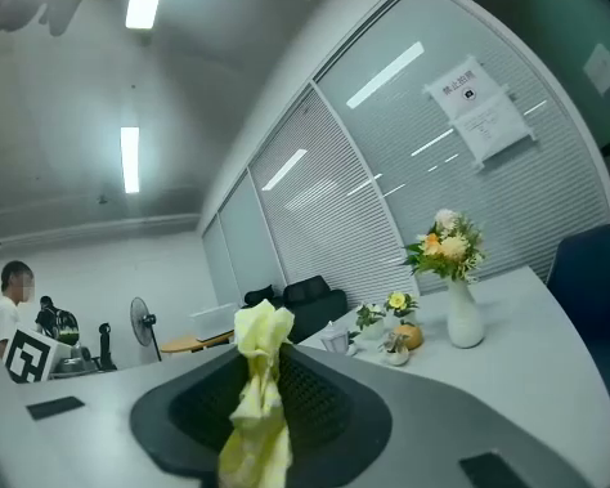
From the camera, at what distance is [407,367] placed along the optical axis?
461mm

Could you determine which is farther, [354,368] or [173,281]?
[173,281]

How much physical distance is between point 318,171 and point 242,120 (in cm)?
135.0

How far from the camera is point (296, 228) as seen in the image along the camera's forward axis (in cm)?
167.7

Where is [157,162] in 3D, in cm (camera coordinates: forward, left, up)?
(212.9, 202.1, 119.0)

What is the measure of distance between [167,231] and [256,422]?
13.433 feet

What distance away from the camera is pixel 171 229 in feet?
10.673

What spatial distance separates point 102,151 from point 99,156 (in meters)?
0.096

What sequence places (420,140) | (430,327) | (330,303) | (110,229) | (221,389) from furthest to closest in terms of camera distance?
(110,229), (330,303), (420,140), (430,327), (221,389)

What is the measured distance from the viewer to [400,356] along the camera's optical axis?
1.594 ft

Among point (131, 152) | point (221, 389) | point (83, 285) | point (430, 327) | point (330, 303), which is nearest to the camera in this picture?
point (221, 389)

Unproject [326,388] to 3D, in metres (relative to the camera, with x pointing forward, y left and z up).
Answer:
(0.066, -0.010, -0.055)

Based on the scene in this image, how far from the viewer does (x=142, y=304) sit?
236.1cm

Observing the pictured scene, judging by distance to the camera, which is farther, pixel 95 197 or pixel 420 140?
pixel 95 197

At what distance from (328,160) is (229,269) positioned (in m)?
2.148

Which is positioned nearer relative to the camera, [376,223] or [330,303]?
[376,223]

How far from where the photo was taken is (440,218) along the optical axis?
0.517 meters

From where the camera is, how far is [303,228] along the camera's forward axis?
162.5 cm

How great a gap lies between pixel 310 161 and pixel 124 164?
2.188 metres

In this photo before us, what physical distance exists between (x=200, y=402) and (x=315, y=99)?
173.3 cm

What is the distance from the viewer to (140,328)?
7.026 feet

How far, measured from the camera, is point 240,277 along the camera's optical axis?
8.367ft

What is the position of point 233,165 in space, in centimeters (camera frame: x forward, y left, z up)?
(225.0, 87.3, 101.1)
